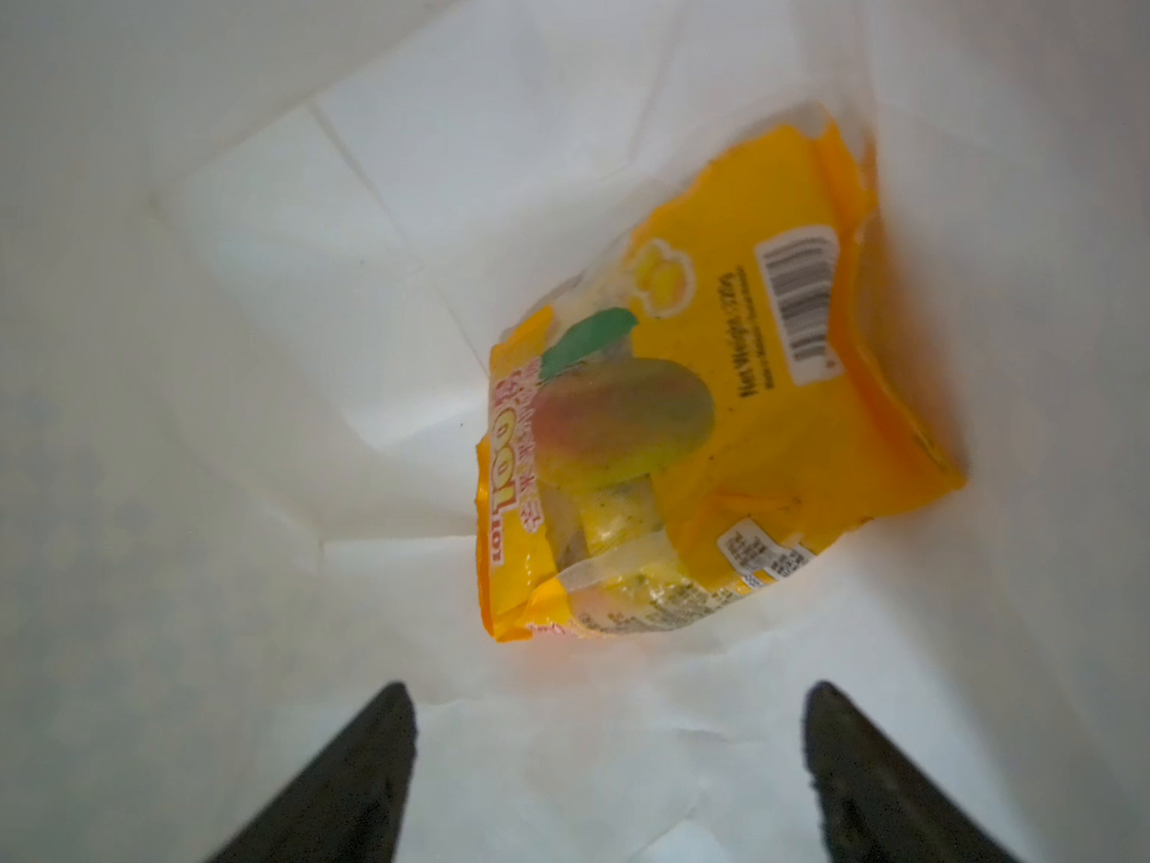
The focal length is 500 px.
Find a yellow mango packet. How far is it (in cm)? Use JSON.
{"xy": [701, 435], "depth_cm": 15.2}
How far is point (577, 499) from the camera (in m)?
0.173
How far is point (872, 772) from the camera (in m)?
0.068
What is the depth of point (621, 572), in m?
0.161
